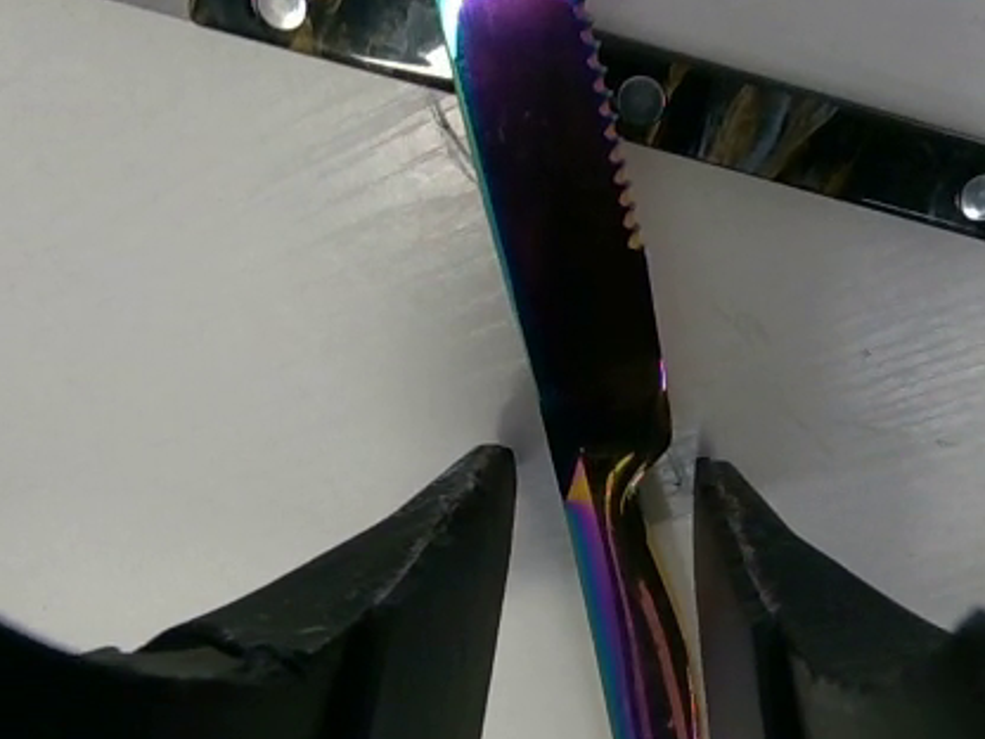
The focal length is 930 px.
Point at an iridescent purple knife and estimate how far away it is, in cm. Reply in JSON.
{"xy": [522, 43], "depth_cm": 11.2}
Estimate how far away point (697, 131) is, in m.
0.118
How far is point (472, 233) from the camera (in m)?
0.137
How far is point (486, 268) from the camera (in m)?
0.139
